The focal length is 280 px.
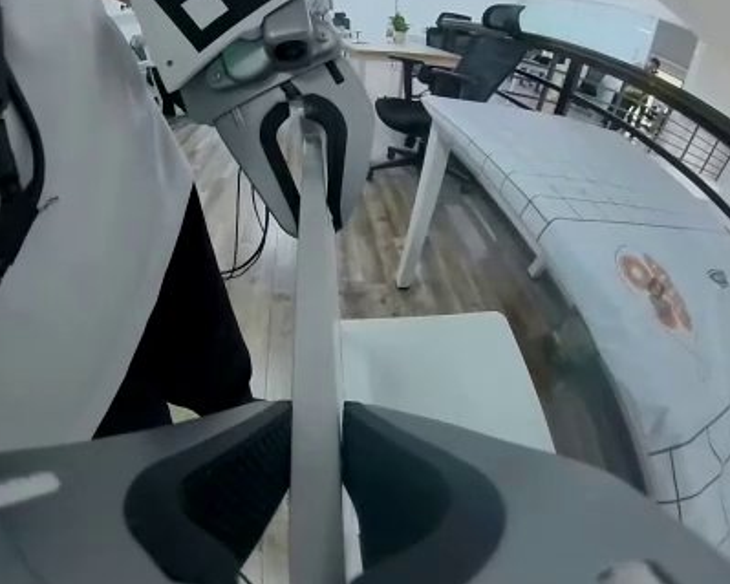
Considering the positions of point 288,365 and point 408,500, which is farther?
point 288,365

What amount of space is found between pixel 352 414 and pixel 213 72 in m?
0.205

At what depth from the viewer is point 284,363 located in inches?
38.05

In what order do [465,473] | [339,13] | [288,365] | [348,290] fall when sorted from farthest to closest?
1. [339,13]
2. [348,290]
3. [288,365]
4. [465,473]

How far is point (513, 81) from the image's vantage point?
3.266 m

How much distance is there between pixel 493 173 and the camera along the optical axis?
44.8 centimetres

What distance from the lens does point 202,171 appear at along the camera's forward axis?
1.752 metres

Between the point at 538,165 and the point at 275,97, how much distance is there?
48.7cm

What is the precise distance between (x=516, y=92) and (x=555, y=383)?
4176 mm

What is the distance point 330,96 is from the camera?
152 millimetres

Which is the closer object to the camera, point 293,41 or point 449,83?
point 293,41

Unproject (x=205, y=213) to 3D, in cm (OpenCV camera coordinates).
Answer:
(-94.7, -46.9, 144.1)

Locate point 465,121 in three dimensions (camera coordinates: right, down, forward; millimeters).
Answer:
(236, -373, 548)

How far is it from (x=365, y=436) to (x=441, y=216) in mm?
1609

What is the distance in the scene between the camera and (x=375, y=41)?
1929mm

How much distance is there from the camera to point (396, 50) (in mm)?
1483

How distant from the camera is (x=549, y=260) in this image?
354 mm

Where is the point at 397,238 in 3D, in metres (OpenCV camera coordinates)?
(0.173, -0.273, 1.420)

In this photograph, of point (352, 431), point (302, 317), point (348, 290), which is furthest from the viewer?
point (348, 290)

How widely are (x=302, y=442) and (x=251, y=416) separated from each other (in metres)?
0.026

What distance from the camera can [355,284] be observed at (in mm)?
1217

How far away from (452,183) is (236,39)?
1930 millimetres

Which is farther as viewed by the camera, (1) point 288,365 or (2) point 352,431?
(1) point 288,365
